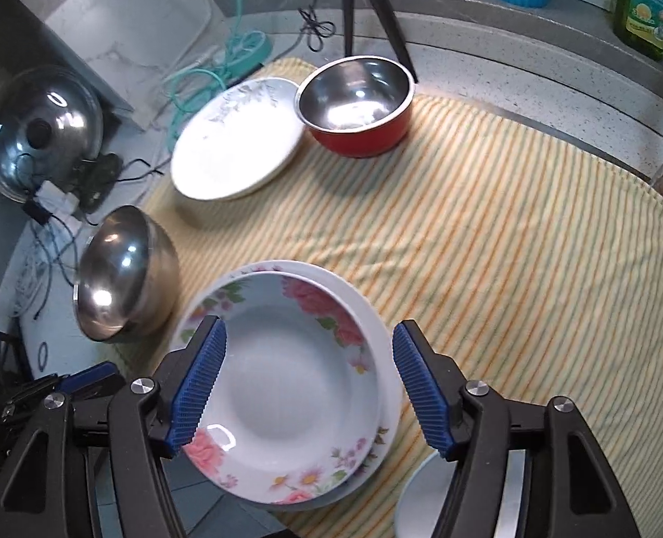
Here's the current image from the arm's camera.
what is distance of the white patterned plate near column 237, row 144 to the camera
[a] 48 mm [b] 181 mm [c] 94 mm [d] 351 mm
d

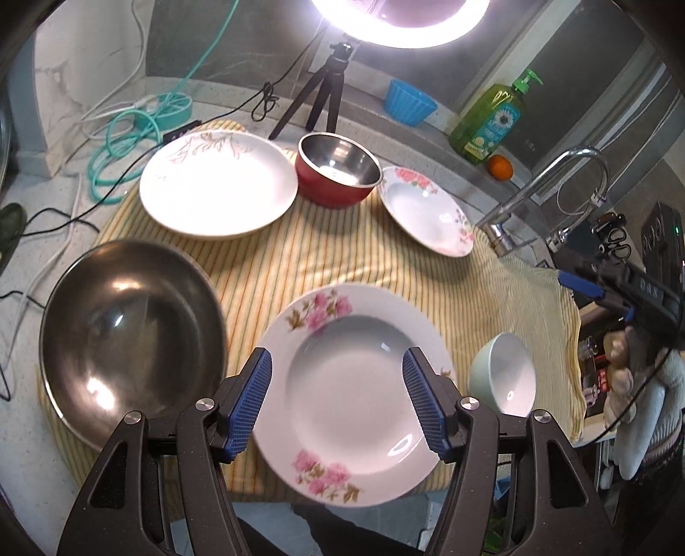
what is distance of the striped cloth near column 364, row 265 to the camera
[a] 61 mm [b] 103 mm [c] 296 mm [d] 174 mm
c

